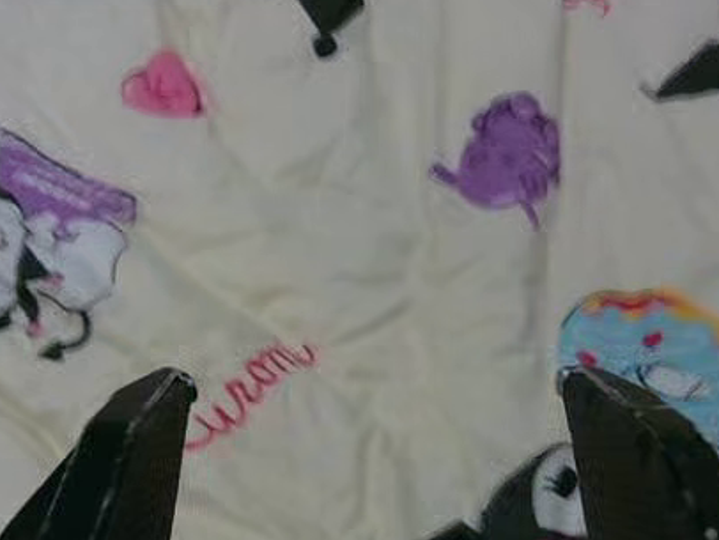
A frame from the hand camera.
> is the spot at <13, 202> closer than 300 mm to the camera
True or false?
False.
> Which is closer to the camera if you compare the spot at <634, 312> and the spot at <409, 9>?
The spot at <634, 312> is in front.
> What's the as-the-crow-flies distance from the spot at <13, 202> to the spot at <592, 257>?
Best guess: 405 mm.
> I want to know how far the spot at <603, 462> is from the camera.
101 mm.
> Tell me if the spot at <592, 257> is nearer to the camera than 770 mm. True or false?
True.
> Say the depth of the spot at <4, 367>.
Roughly 448 mm from the viewpoint.
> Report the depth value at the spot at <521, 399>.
It's roughly 429 mm from the lens.
